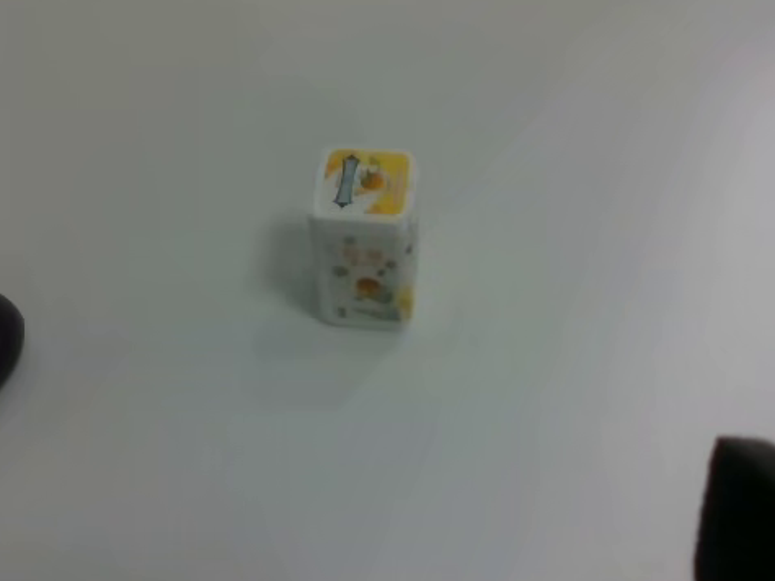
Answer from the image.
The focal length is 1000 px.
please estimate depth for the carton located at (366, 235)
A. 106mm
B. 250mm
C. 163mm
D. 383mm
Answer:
D
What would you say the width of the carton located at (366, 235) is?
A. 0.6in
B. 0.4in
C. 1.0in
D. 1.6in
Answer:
D
